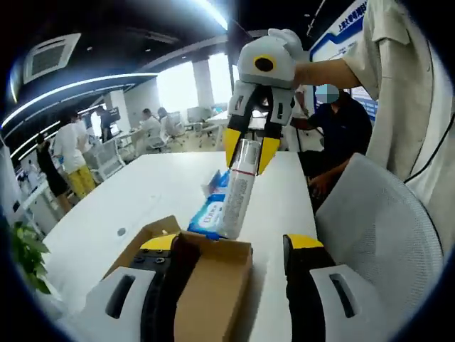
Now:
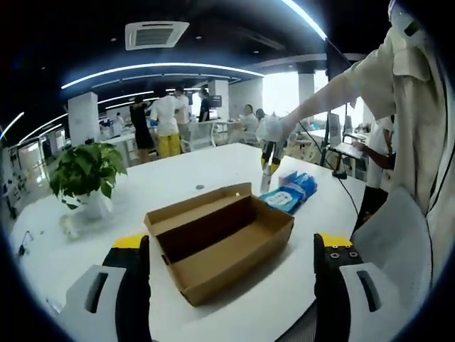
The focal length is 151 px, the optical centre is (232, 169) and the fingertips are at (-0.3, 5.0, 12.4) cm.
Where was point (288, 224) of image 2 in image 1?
[249, 251]
